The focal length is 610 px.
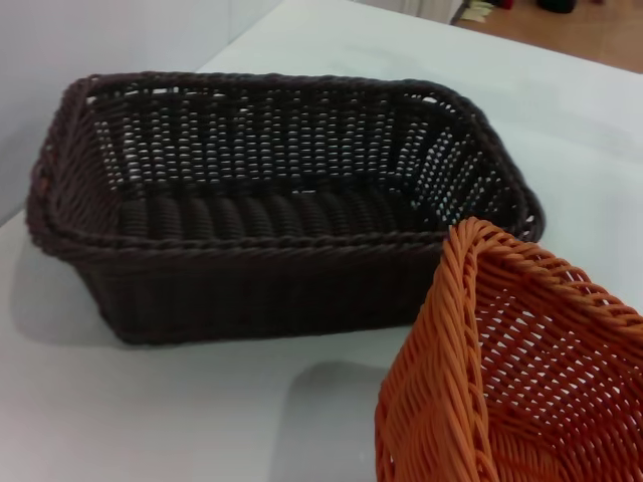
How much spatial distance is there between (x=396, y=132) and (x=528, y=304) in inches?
8.72

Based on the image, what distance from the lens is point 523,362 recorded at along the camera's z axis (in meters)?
0.35

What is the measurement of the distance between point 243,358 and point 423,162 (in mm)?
229

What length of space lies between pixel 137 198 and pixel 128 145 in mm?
43

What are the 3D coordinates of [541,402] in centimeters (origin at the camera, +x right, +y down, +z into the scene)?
(12.8, 9.0, 35.1)

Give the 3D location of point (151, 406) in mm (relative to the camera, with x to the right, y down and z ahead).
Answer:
(-96, 95, 360)

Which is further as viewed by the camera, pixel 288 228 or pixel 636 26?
pixel 636 26

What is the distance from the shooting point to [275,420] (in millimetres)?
362

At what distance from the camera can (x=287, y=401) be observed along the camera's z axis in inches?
14.65

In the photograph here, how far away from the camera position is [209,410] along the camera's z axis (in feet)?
1.19

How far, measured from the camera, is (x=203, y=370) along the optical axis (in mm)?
382

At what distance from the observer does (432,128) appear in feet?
1.62

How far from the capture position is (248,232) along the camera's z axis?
0.47 m

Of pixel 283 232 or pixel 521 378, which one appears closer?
pixel 521 378

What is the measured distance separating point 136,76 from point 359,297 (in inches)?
9.22

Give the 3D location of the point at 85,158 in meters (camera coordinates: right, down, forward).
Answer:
(-0.153, -0.057, 0.412)

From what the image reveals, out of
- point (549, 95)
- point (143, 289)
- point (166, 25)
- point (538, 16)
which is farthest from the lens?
point (538, 16)

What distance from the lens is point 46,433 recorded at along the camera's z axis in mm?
341

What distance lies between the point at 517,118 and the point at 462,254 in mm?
443

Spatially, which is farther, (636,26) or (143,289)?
(636,26)

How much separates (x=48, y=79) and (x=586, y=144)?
20.32 inches

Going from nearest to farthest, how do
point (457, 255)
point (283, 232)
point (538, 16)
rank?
point (457, 255)
point (283, 232)
point (538, 16)

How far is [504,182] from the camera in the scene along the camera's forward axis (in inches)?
16.39
